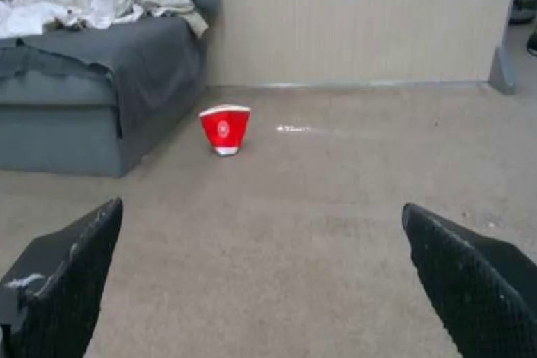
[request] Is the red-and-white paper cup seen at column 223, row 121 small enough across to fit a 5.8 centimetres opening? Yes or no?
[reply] No
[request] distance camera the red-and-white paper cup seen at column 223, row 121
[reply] Approximately 99.5 centimetres.
